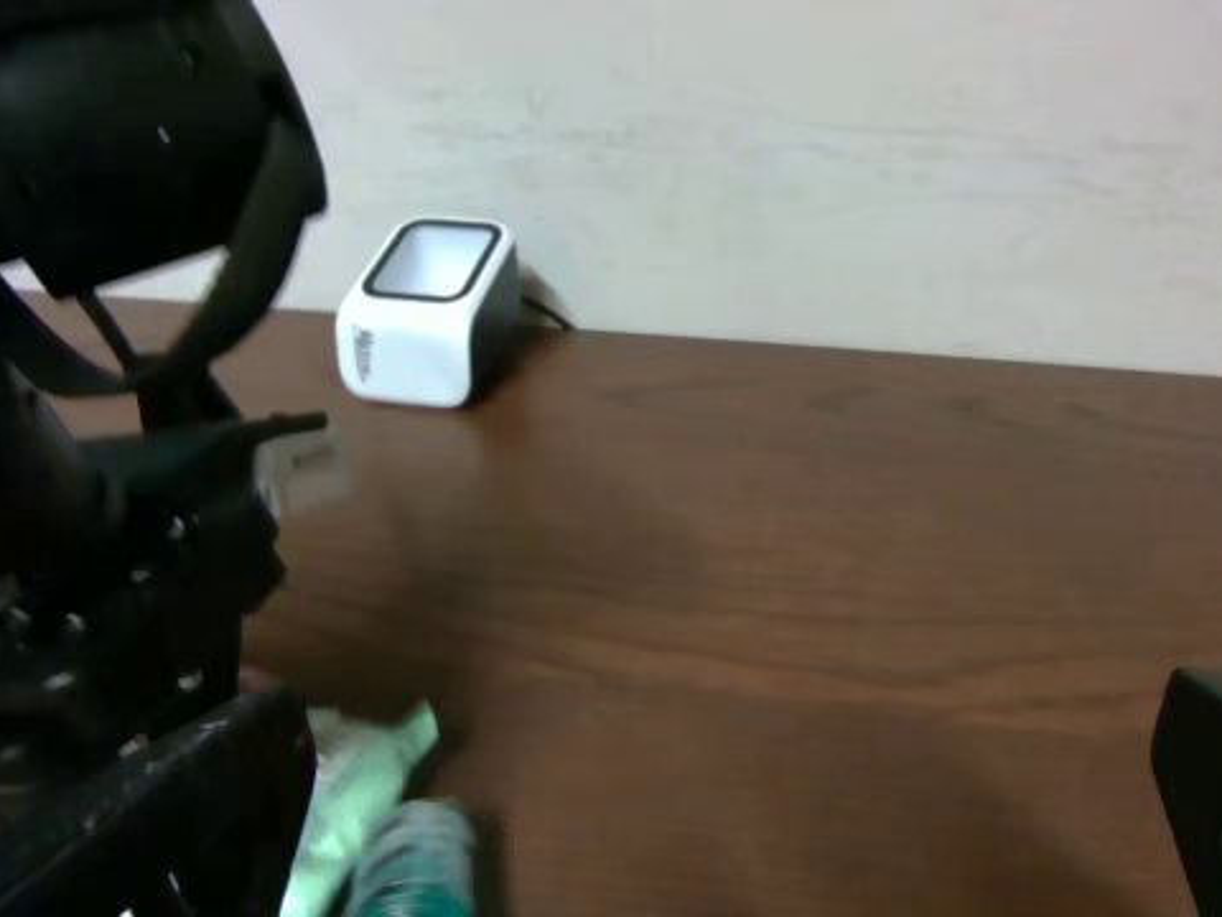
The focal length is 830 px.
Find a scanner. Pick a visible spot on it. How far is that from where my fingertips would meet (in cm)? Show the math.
Where the fingertips would meet: at (718, 758), depth ≈ 9.5 cm
Scanner: at (423, 312), depth ≈ 48.4 cm
Ahead = object depth - fingertip depth = 48.4 - 9.5 = 38.9 cm
Right of the fingertips ≈ -17.4 cm
Down from the fingertips ≈ -11.9 cm
Total distance = sqrt(ahead^2 + right^2 + down^2) = sqrt(38.9^2 + (-17.4)^2 + (-11.9)^2) = 44.2 cm
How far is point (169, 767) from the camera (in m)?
0.073
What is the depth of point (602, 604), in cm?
35.8
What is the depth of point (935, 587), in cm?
37.3
